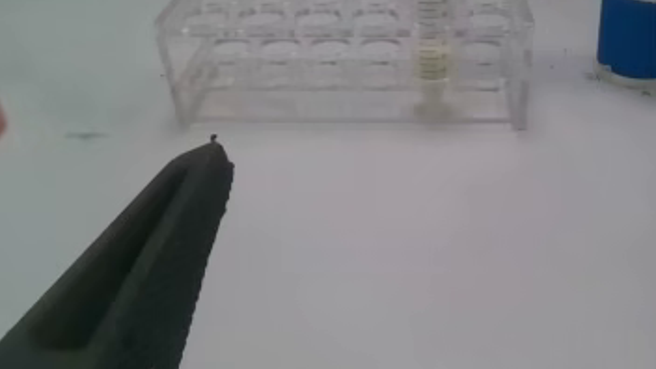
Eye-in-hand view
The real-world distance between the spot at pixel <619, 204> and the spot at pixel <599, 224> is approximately 2.4 cm.
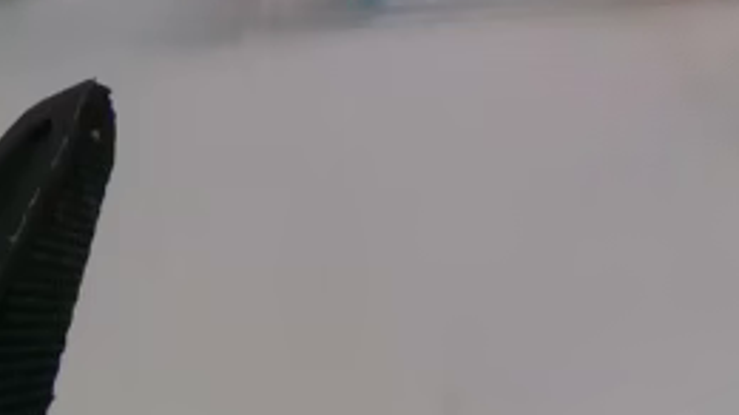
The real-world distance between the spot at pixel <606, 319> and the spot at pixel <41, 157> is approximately 21.6 cm.
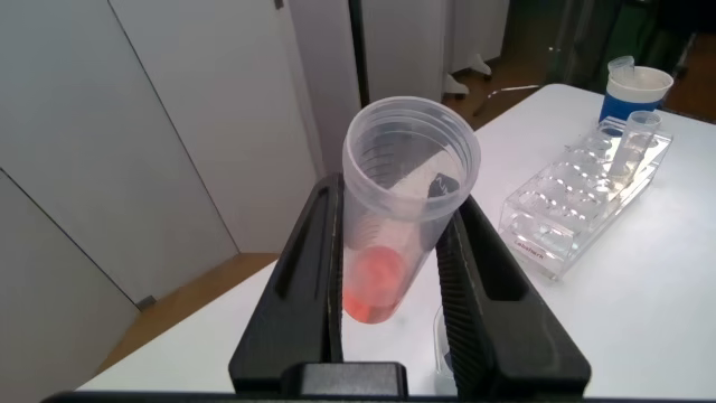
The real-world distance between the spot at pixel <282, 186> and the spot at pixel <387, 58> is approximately 86.2 cm.
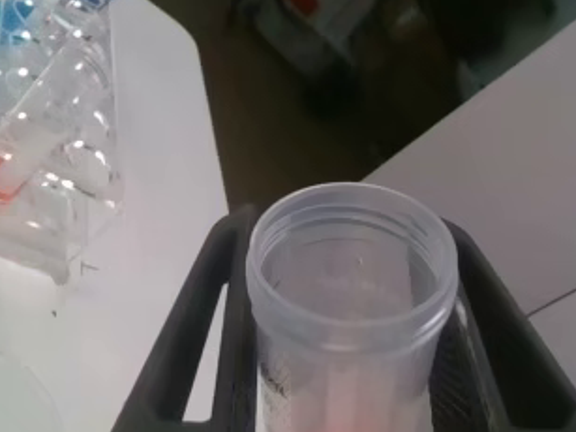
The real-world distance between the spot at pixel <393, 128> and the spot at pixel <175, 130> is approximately 344.8 cm.
